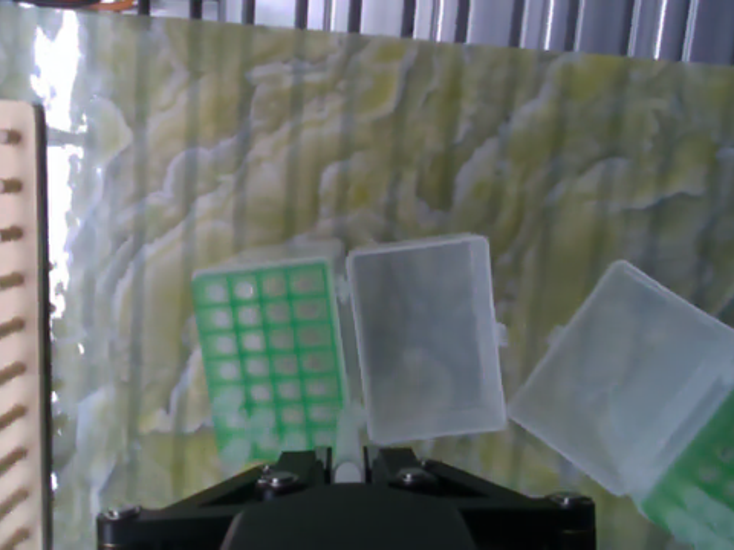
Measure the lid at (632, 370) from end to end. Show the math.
Physical size ≈ 15.2 cm
Edge pixels: (570, 459), (683, 299)
Size in pixels = √((683 - 570)² + (459 - 299)²) = 196 px
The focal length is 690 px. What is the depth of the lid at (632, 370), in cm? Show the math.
Distance from the camera = focal length · physical size / size in pixels = 690 · 15.2 / 196 = 53.5 cm
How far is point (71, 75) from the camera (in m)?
0.54
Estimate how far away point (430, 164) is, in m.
0.53
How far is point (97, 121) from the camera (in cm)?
54.1
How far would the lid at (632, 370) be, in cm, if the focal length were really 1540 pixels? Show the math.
Distance from the camera = focal length · physical size / size in pixels = 1540 · 15.2 / 196 = 119.4 cm
